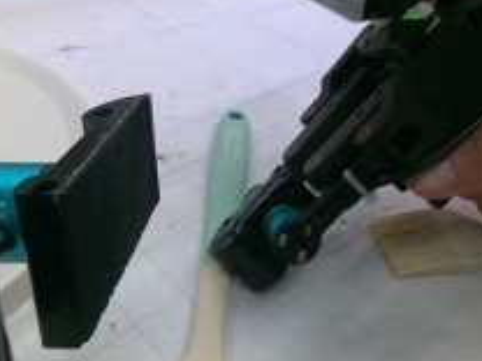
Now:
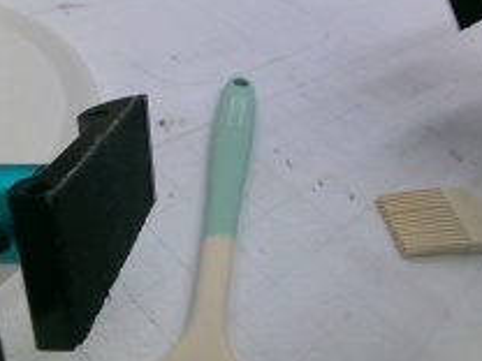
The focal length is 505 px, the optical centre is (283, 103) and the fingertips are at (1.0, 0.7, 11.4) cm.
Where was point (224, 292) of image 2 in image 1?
[222, 316]
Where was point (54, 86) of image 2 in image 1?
[58, 125]
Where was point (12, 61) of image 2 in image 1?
[18, 103]
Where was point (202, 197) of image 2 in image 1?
[200, 226]
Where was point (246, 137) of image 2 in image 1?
[242, 168]
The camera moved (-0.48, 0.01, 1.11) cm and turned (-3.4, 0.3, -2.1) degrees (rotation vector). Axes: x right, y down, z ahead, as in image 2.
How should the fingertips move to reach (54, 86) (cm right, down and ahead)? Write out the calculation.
In image 1: (58, 125)
Lens distortion: small
Corrected for the turn = (58, 125) rotated by (3.4, -0.3, 2.1) degrees = (55, 87)
Disparity in x = 55 - 54 = 1 px, too small to triangulate
Estimated depth ≈ 21.3 cm
Right of the camera = (x - centre x) * depth / focal length = (54 - 283) * 21.3 / 505 = -9.7 cm
Down from the camera = (y - centre y) * depth / focal length = (86 - 103) * 21.3 / 505 = -0.7 cm
From the fingertips = (right, down, depth) - fingertips = (-9.7, -0.7, 21.3) - (1.0, 0.7, 11.4) = (-10.7, -1.4, 9.9) cm
Between the fingers? no
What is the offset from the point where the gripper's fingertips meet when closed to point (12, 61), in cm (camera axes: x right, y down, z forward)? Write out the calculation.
In image 1: (18, 103)
Lens distortion: small
Corrected for the turn = (18, 103) rotated by (3.4, -0.3, 2.1) degrees = (15, 63)
Disparity in x = 15 - 12 = 3 px, too small to triangulate
Estimated depth ≈ 22.0 cm
Right of the camera = (x - centre x) * depth / focal length = (12 - 283) * 22.0 / 505 = -11.8 cm
Down from the camera = (y - centre y) * depth / focal length = (61 - 103) * 22.0 / 505 = -1.8 cm
From the fingertips = (right, down, depth) - fingertips = (-11.8, -1.8, 22.0) - (1.0, 0.7, 11.4) = (-12.8, -2.5, 10.6) cm
Between the fingers? no
